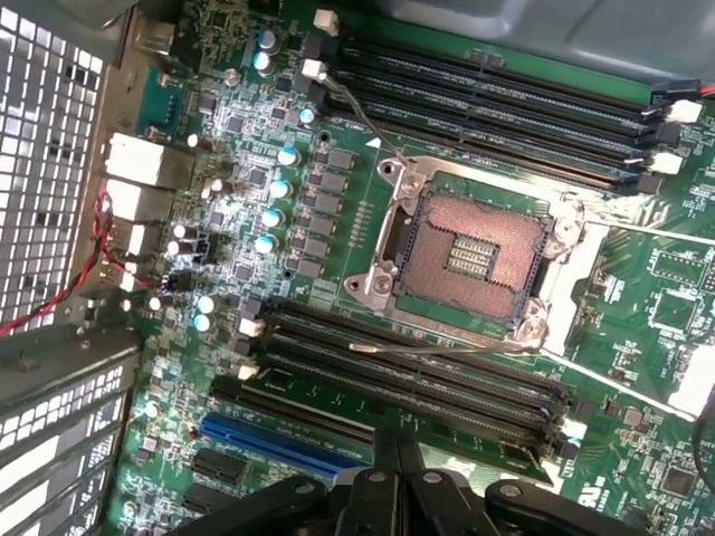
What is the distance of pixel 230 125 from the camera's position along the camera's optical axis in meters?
0.208

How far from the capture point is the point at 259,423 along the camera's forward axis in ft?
0.730

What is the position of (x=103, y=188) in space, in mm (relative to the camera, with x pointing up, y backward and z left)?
(37, -187, 109)

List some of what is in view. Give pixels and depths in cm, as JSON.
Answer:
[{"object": "bank", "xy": [412, 374], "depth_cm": 20.7}, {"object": "bare CPU socket", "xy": [476, 240], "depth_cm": 19.8}]

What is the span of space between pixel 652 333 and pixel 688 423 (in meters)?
0.045

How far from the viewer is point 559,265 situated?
0.191m

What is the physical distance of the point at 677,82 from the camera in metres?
0.175

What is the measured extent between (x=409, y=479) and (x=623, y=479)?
0.505ft

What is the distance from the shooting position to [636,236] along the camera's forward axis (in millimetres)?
192

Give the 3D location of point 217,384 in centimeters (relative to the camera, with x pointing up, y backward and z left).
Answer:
(-5.4, -21.2, 6.7)

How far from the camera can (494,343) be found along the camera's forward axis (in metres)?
0.203

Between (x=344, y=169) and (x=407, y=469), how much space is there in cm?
13.2

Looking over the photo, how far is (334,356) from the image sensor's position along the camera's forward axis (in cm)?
21.1

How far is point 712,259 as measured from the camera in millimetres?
189

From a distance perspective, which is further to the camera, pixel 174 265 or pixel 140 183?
pixel 174 265

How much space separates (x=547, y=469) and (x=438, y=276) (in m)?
0.109

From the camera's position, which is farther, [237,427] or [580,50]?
[237,427]

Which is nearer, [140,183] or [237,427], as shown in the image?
[140,183]
